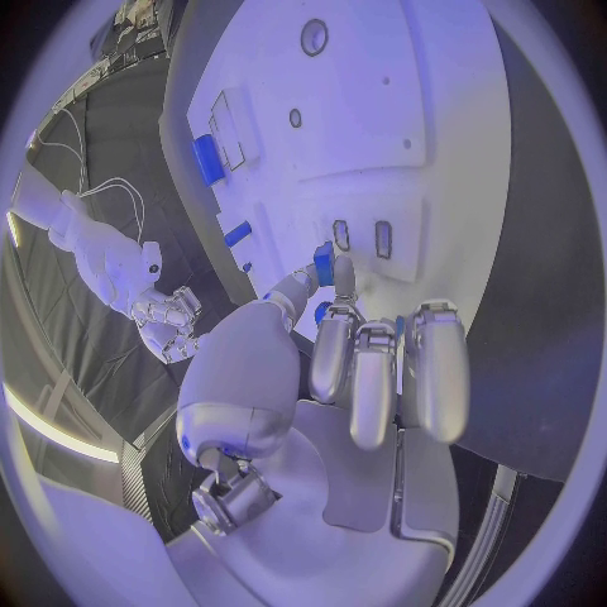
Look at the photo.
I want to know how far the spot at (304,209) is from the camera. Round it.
around 6 inches
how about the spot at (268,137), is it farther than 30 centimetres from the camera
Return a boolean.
false
